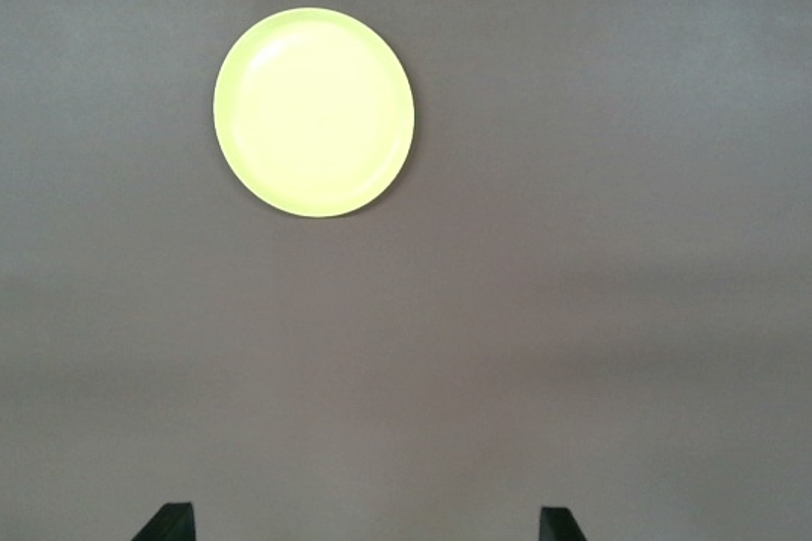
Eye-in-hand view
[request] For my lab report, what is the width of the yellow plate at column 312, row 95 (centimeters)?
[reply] 18.6 cm
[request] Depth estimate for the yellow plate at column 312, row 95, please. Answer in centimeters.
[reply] 54.9 cm
